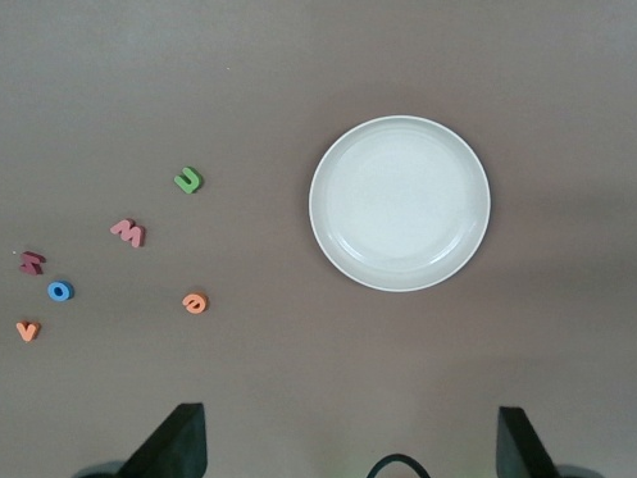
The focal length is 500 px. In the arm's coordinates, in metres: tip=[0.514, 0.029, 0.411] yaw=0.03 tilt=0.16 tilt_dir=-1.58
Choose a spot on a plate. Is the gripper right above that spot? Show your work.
Plate: at (399, 196)
Spot straight below the gripper: (377, 192)
Offset right in the picture: about 0.024 m
Offset up in the picture: about -0.005 m
Picture right, in the arm's axes = (cos(yaw), sin(yaw)) = (cos(0.03), sin(0.03)) = (1.000, 0.030)
Picture up, in the arm's axes = (-sin(yaw), cos(yaw)) = (-0.030, 1.000)
Move = offset right * picture right + offset up * picture up = 0.024 * (1.000, 0.030) + (-0.005) * (-0.030, 1.000) = (0.024, -0.004) m
Target = tip + move = (0.514, 0.029) + (0.024, -0.004) = (0.538, 0.025) m
Length of the move = sqrt(0.024^2 + (-0.004)^2) = 0.024 m
Lined up (within 0.02 m)? 0.024 >= 0.02, so no
